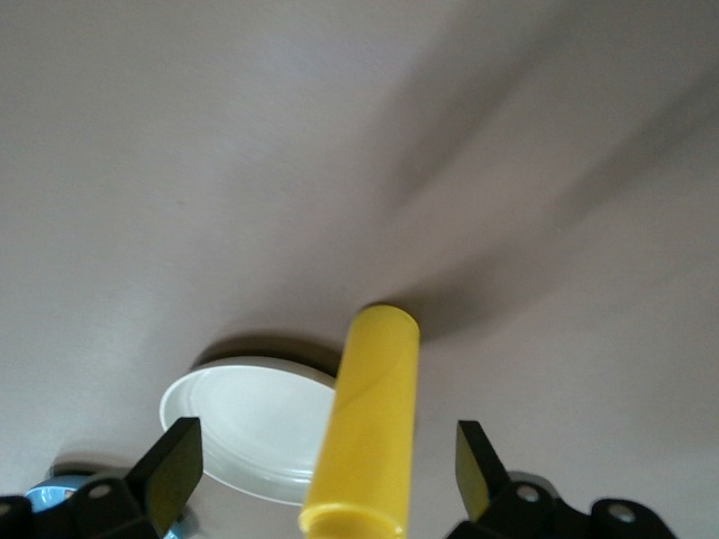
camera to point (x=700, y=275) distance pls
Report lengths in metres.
0.244

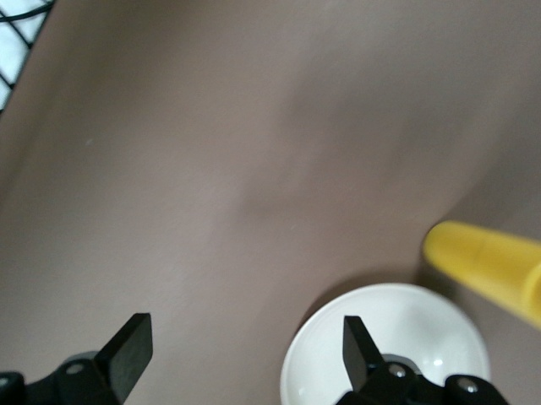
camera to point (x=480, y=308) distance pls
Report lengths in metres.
0.329

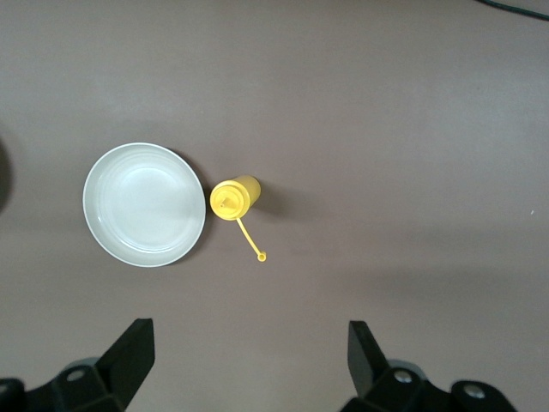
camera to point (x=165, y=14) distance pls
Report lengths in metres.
0.495

